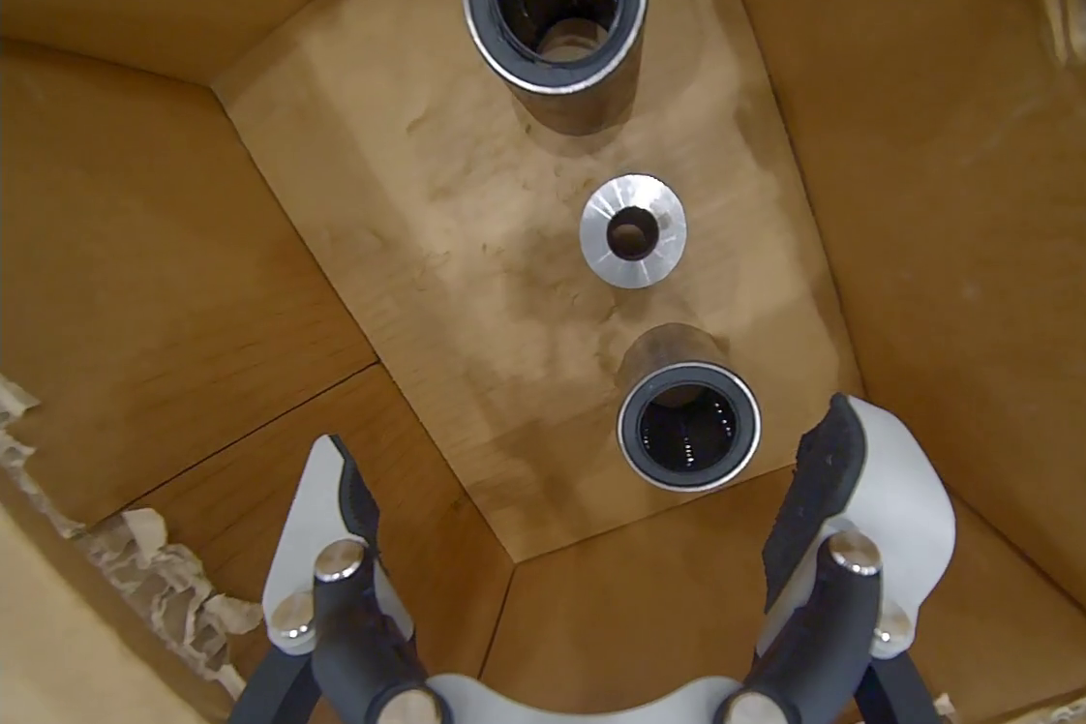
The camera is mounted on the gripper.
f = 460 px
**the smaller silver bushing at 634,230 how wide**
1.5 in.

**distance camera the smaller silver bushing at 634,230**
6.6 in.

